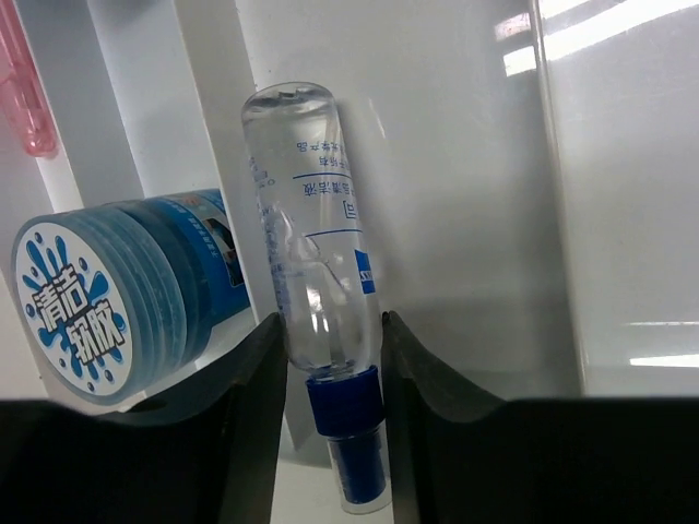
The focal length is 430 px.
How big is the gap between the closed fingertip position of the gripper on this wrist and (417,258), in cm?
3.7

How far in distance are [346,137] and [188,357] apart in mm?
95

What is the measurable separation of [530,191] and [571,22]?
0.154ft

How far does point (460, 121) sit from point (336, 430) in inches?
4.05

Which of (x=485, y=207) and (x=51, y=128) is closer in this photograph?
(x=485, y=207)

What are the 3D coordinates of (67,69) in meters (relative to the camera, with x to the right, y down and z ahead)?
(-0.122, -0.084, 0.184)

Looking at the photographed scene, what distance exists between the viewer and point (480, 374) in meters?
0.16

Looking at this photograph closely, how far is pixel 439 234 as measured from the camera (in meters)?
0.15

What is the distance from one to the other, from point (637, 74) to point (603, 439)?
0.12m

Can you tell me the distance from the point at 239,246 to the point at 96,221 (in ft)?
0.14

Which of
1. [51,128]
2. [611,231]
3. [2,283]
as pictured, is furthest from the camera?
[2,283]

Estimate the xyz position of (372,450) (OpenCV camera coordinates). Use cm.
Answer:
(0.7, 5.7, 13.2)

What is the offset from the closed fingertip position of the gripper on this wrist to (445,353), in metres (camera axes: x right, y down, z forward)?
(0.040, 0.013, 0.011)

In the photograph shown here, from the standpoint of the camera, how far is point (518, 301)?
143mm

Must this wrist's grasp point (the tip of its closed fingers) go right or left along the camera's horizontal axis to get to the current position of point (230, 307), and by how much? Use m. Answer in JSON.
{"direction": "left", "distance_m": 0.039}

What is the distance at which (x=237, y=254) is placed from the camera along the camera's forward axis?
0.15 meters

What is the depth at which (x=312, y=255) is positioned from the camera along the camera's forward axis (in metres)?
0.13

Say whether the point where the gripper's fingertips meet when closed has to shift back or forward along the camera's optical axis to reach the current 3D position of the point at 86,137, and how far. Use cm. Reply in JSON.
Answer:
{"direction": "forward", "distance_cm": 3.8}

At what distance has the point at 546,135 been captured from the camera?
0.416 feet

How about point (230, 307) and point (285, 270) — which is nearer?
point (285, 270)

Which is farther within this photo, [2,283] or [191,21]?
[2,283]

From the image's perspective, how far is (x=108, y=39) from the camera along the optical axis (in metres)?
0.19

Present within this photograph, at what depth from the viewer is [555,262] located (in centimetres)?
13.5

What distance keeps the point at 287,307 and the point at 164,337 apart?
0.131 feet

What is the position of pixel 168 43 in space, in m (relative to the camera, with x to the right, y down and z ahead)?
(-0.076, -0.092, 0.178)

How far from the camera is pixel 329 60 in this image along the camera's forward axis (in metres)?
0.15

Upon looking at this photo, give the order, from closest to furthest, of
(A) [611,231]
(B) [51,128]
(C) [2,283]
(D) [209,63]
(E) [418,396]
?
1. (E) [418,396]
2. (A) [611,231]
3. (D) [209,63]
4. (B) [51,128]
5. (C) [2,283]
